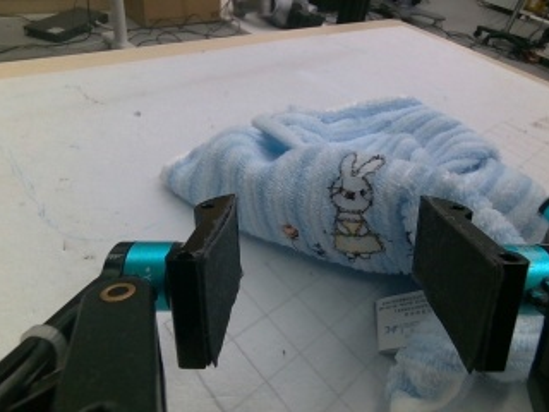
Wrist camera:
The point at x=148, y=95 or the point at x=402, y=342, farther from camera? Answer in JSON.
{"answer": "point at x=148, y=95"}

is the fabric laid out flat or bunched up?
bunched up

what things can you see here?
there's a striped cloth with a rabbit on it, a white tabletop, two black gripper fingers, and some cables and a cardboard box in the background.

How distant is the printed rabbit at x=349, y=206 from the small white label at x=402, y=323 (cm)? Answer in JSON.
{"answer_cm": 6.2}

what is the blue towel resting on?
the white table

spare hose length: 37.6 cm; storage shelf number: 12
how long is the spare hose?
the spare hose is 37.6 cm long.

